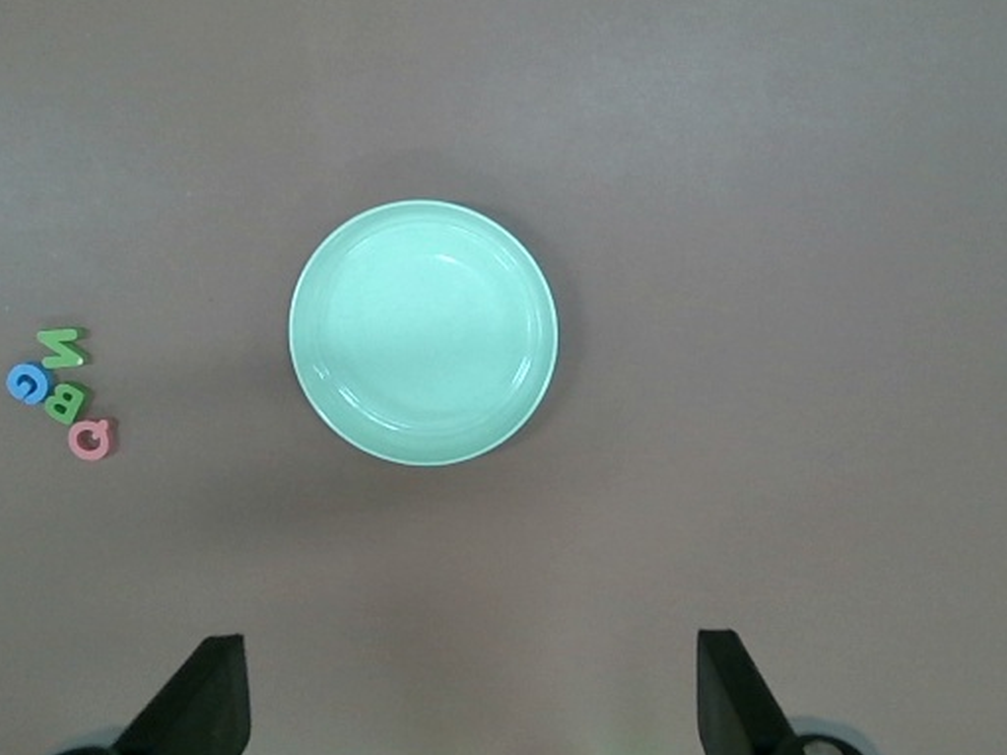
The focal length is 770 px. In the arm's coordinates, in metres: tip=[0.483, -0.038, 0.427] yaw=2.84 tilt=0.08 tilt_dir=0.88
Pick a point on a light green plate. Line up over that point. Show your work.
Light green plate: at (424, 320)
Spot straight below the gripper: (519, 340)
Gap right in the picture: about -0.073 m
Gap up in the picture: about 0.016 m
Picture right, in the arm's axes = (cos(yaw), sin(yaw)) = (cos(2.84), sin(2.84)) = (-0.955, 0.297)
Picture up, in the arm's axes = (-sin(yaw), cos(yaw)) = (-0.297, -0.955)
Move = gap right * picture right + gap up * picture up = -0.073 * (-0.955, 0.297) + 0.016 * (-0.297, -0.955) = (0.065, -0.037) m
New position = tip + move = (0.483, -0.038) + (0.065, -0.037) = (0.548, -0.075) m
Distance to move = sqrt(0.065^2 + (-0.037)^2) = 0.075 m
Lined up already (within 0.02 m)? 0.075 >= 0.02, so no
